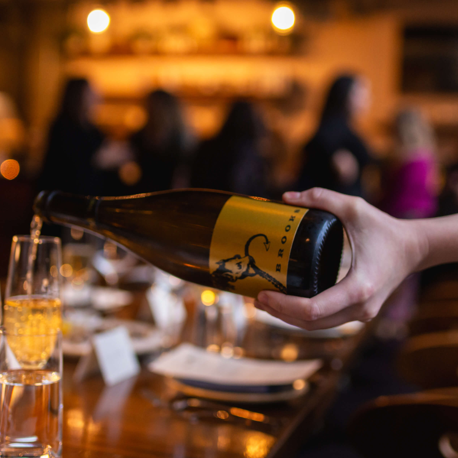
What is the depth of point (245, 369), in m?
1.012
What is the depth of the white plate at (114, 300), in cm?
161.6
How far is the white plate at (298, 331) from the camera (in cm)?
151.5
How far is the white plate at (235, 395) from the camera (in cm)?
91.4
